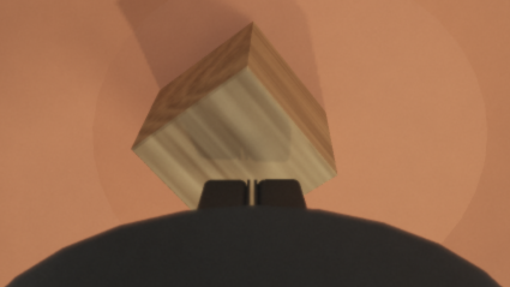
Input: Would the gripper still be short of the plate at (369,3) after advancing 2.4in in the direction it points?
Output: no
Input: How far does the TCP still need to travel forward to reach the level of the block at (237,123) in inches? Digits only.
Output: 0.4
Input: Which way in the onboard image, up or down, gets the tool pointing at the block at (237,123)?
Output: up
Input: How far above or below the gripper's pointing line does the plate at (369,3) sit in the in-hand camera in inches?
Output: 1.3 up
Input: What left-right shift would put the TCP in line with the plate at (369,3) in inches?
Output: 1.3 to the right
